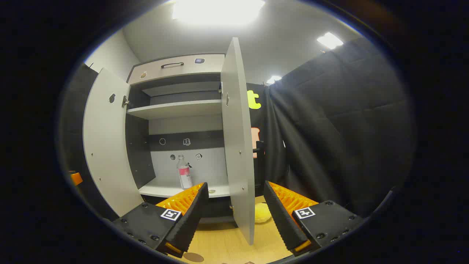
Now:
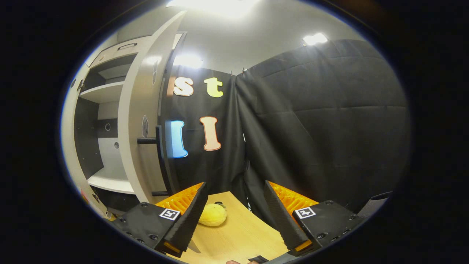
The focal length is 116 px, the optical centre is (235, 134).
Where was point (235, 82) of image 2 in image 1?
[269, 93]
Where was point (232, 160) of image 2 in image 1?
[275, 165]
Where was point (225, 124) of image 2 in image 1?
[266, 133]
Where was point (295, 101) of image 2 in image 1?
[326, 108]
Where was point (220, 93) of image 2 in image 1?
[258, 104]
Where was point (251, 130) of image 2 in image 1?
[290, 137]
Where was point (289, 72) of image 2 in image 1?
[316, 80]
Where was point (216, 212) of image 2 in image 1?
[265, 210]
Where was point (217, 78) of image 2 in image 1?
[253, 91]
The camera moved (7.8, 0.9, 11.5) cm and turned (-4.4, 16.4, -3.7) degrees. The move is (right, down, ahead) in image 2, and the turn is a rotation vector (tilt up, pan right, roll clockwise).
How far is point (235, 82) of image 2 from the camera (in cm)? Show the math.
Match in image 1: (269, 93)
Lens distortion: too large to triangulate
Depth by eye ≈ 115.5 cm
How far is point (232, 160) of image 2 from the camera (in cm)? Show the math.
Match in image 1: (275, 165)
Lens distortion: too large to triangulate
Depth by eye ≈ 96.7 cm
